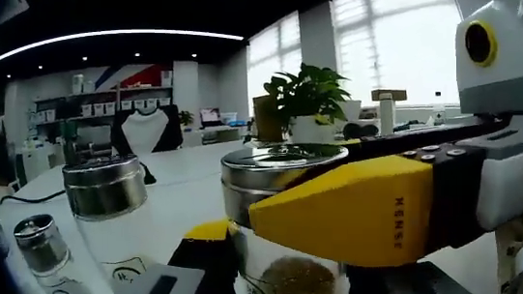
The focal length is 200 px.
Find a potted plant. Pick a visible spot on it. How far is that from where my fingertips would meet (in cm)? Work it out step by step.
Where the fingertips would meet: pixel (288, 209), depth ≈ 12.4 cm
Potted plant: pixel (308, 97), depth ≈ 85.7 cm
Forward = object depth - fingertip depth = 85.7 - 12.4 = 73.3 cm
Right of the fingertips ≈ 7.3 cm
Down from the fingertips ≈ -19.6 cm
Straight-line distance = √(forward² + right² + down²) = √(73.3² + 7.3² + (-19.6)²) = 76.2 cm
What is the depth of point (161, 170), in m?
0.52
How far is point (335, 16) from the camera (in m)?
2.51
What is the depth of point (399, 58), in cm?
196.9
